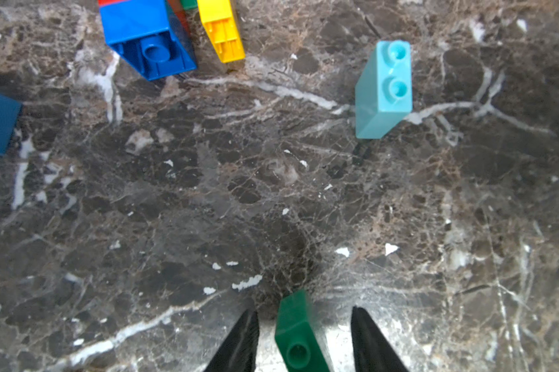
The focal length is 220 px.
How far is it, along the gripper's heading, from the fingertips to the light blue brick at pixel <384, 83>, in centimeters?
4.8 cm
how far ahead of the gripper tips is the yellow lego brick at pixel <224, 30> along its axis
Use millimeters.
80 mm
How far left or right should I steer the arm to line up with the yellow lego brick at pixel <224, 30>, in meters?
0.041 m to the left
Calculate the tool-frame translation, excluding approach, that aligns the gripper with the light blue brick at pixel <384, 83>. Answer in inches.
1.5 in to the right; 3.3 in up
